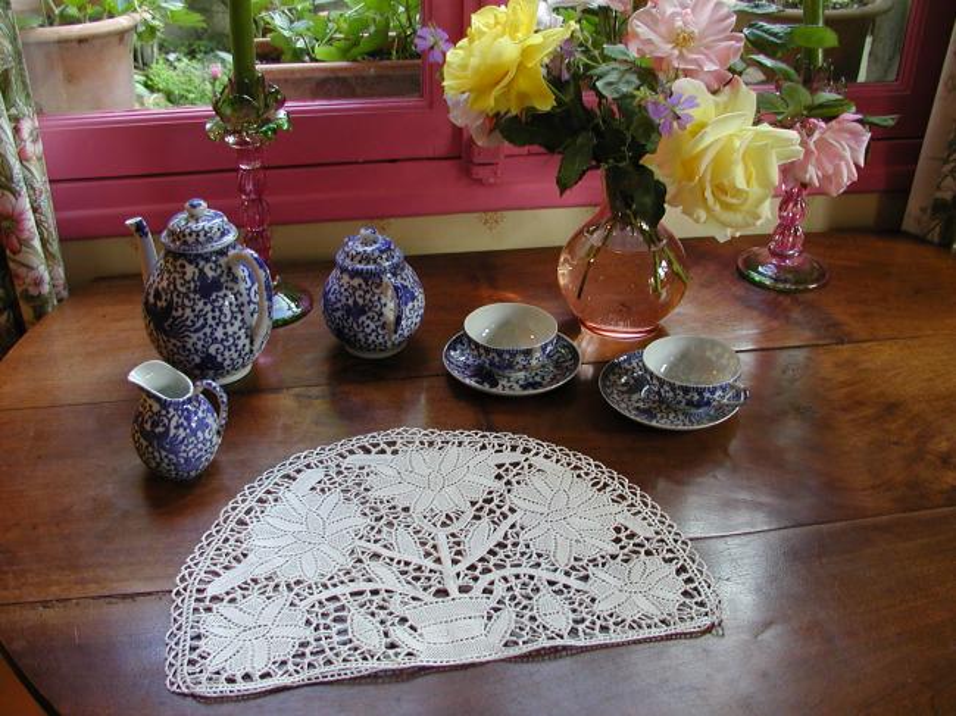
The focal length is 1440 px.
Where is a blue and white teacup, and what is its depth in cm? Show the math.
Location: (694, 372)
Opposite edges: (643, 358), (749, 391)
Apparent size = √((749 - 643)² + (391 - 358)²) = 111 px
Real size ≈ 10.8 cm
Distance from the camera = focal length · real size / apparent size = 1440 · 10.8 / 111 = 140.1 cm
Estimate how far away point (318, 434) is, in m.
1.335
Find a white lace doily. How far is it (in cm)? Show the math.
Location: (427, 562)
Opposite edges: (175, 588), (683, 540)
Apparent size = √((683 - 175)² + (588 - 540)²) = 510 px
Real size ≈ 41.9 cm
Distance from the camera = focal length · real size / apparent size = 1440 · 41.9 / 510 = 118.3 cm
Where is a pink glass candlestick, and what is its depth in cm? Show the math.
Location: (259, 227)
Opposite edges: (237, 134), (290, 322)
Apparent size = √((290 - 237)² + (322 - 134)²) = 195 px
Real size ≈ 20.8 cm
Distance from the camera = focal length · real size / apparent size = 1440 · 20.8 / 195 = 153.6 cm
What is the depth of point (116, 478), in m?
1.271
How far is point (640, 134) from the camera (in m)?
1.304
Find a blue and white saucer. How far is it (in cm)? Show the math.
Location: (644, 403)
Opposite edges: (600, 375), (719, 422)
Apparent size = √((719 - 600)² + (422 - 375)²) = 128 px
Real size ≈ 12.3 cm
Distance from the camera = focal length · real size / apparent size = 1440 · 12.3 / 128 = 138.4 cm
